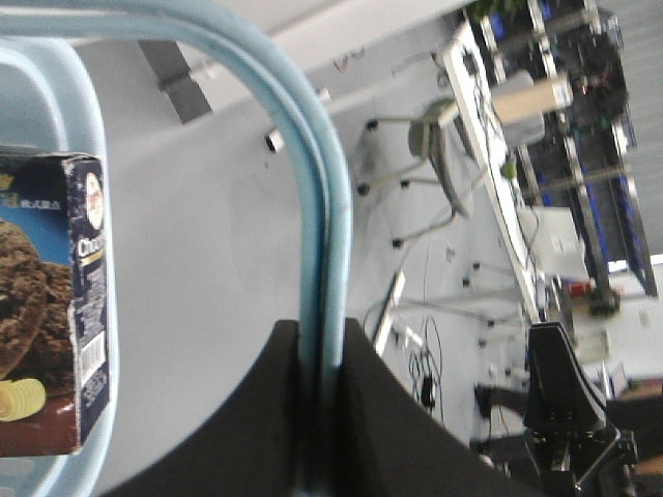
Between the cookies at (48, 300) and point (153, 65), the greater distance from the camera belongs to point (153, 65).
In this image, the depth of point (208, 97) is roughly 1.39 m.
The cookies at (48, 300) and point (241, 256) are 1.36 m apart.
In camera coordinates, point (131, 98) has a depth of 1.33 m.
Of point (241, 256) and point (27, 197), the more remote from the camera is point (241, 256).
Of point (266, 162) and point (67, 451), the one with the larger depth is point (266, 162).
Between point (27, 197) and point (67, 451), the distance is 0.11 m.
